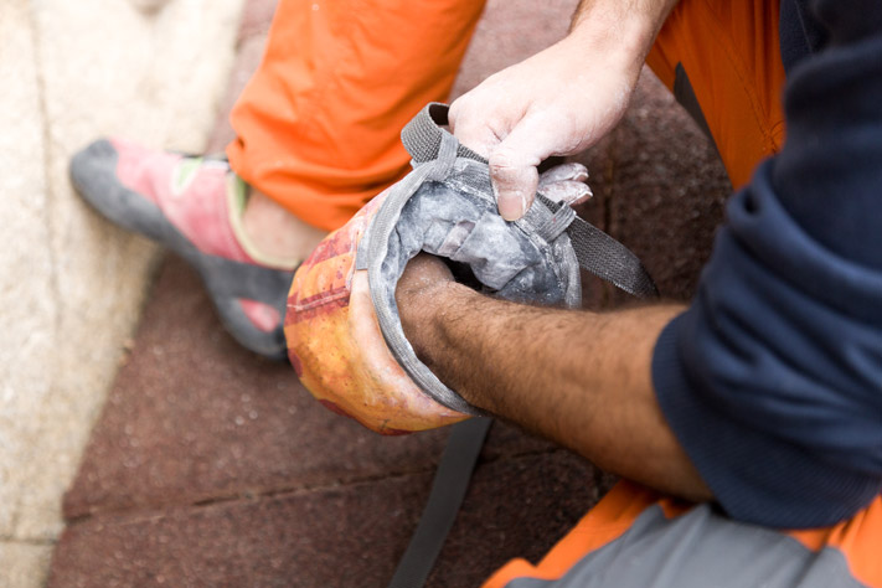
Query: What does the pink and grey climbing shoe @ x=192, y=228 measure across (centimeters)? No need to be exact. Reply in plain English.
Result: To fit around the pink and grey climbing shoe @ x=192, y=228, the fingers should spread 8 cm.
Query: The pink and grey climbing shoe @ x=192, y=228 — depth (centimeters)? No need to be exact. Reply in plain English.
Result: In camera coordinates, the pink and grey climbing shoe @ x=192, y=228 has a depth of 75 cm.
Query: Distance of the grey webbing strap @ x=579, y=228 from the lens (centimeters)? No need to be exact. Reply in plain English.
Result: From where the picture was taken, the grey webbing strap @ x=579, y=228 is about 57 cm away.
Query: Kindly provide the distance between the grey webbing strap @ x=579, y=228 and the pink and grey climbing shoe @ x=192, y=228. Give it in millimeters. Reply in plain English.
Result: The vector from the grey webbing strap @ x=579, y=228 to the pink and grey climbing shoe @ x=192, y=228 has a length of 335 mm.
